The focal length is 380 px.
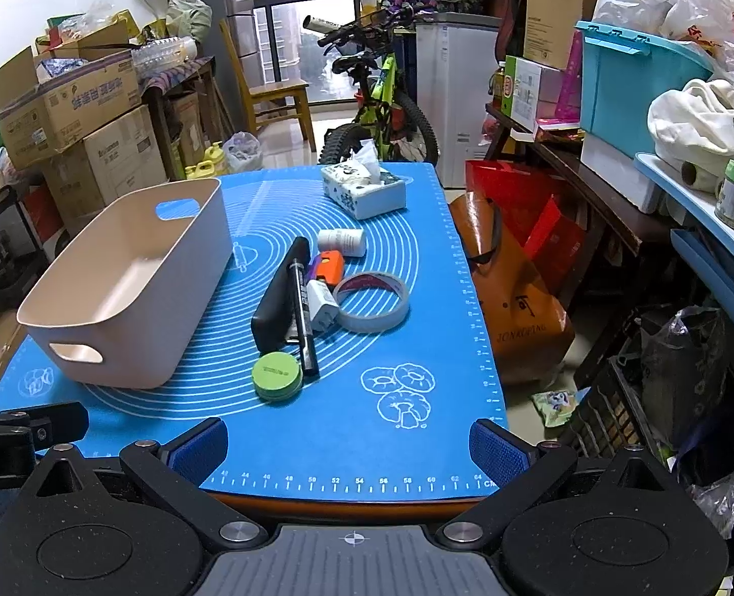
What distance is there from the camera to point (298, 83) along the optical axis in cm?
196.3

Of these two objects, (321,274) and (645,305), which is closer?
(321,274)

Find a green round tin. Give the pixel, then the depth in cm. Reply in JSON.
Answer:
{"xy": [277, 375], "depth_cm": 34.5}

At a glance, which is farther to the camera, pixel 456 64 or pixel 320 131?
pixel 320 131

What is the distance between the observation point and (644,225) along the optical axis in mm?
570

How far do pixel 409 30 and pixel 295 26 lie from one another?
57.59 inches

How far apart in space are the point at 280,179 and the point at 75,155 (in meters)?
0.749

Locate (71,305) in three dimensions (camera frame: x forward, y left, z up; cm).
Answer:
(39.3, 39.1, 0.0)

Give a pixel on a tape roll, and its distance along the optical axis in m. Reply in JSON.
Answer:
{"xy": [371, 303], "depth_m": 0.444}

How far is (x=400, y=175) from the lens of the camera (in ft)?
2.381

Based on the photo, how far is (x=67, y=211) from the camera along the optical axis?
0.982 meters

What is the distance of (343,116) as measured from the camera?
9.464 ft

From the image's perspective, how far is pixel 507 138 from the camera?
121.1 centimetres

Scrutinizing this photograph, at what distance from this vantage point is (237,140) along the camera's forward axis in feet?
6.136

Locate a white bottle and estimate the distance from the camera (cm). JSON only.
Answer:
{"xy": [341, 242], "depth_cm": 49.5}

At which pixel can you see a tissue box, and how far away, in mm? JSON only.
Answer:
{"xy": [362, 188], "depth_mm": 568}

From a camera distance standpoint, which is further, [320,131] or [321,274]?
[320,131]

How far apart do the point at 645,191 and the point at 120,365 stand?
0.875 m

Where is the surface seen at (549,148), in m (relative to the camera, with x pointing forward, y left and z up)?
(0.852, -0.471, 0.397)

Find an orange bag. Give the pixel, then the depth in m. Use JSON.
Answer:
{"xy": [517, 303], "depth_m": 0.786}

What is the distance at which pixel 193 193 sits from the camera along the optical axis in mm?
501

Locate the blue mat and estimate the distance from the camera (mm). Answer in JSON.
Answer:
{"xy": [356, 424], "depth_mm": 323}

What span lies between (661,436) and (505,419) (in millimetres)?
428
